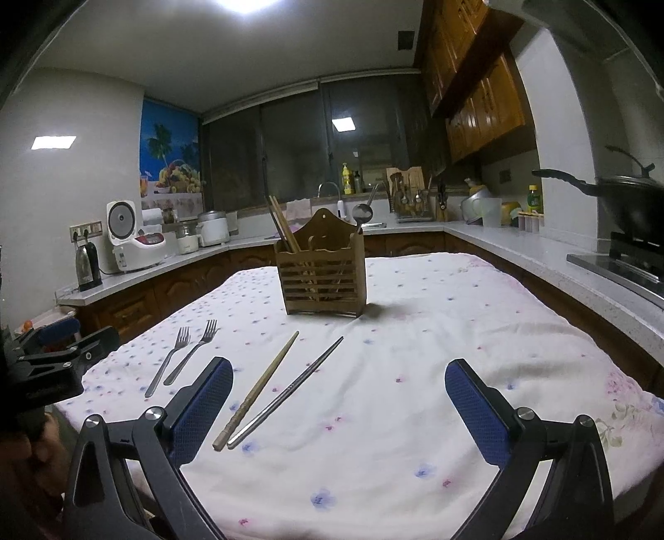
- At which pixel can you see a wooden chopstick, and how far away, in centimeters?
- [257, 391], 25.0 cm
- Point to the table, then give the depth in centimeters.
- [456, 332], 32.4 cm
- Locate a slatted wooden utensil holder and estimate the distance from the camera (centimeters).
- [324, 273], 42.5 cm
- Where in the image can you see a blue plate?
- I don't see a blue plate.
